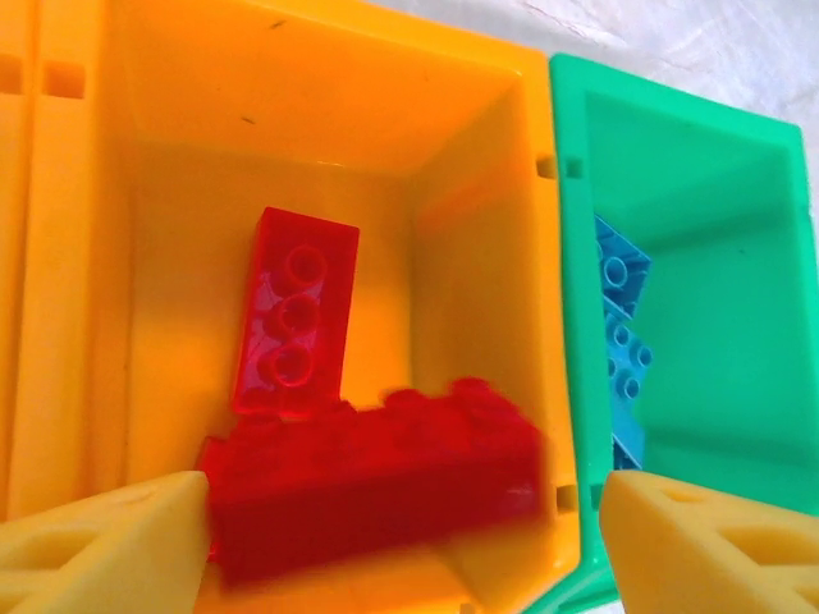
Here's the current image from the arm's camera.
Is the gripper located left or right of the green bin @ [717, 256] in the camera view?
left
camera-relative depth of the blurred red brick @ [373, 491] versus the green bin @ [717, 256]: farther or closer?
closer
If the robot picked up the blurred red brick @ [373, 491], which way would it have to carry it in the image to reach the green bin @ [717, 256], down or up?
up
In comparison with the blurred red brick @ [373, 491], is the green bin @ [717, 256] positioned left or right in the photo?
right
